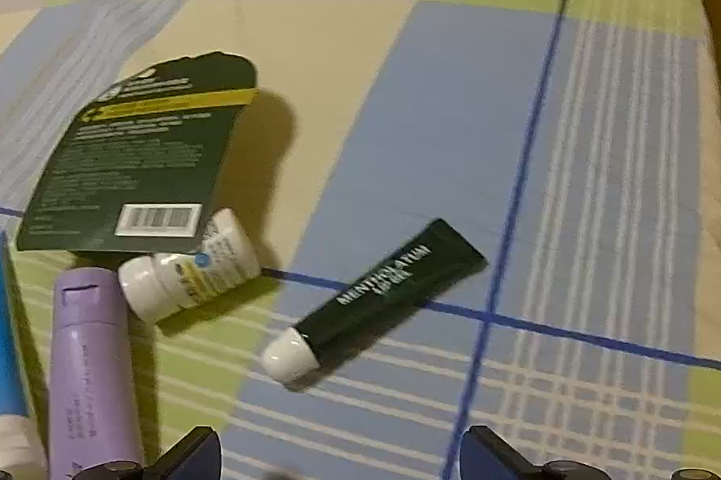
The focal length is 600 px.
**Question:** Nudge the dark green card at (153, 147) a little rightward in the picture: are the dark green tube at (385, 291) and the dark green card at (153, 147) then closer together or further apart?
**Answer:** closer together

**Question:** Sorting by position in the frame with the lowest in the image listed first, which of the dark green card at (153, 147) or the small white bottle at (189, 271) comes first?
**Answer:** the small white bottle

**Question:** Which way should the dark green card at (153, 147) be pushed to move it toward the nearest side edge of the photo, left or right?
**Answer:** left

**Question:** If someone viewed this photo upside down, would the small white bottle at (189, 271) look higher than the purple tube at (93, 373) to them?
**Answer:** no

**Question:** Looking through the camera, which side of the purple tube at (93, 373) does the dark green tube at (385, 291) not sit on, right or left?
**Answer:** left

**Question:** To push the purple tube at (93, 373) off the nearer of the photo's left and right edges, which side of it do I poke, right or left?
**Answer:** right

